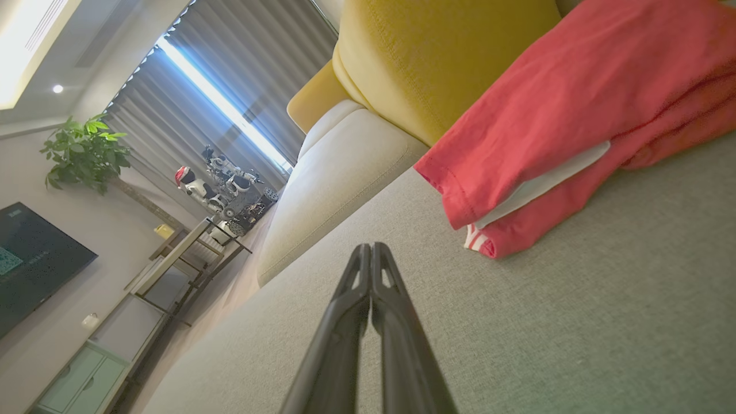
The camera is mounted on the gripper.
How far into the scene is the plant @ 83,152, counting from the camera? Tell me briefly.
Approximately 2.58 m.
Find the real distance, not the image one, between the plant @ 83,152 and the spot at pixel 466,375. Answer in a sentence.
It's about 3.76 m.
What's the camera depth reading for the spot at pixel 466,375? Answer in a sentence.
I'd estimate 0.17 m.
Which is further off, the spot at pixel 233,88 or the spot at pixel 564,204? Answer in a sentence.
The farther one is the spot at pixel 233,88.
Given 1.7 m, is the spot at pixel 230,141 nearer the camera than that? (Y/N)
N.
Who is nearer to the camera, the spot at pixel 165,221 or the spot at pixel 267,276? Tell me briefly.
Closer: the spot at pixel 267,276
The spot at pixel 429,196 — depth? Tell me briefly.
Approximately 0.32 m.
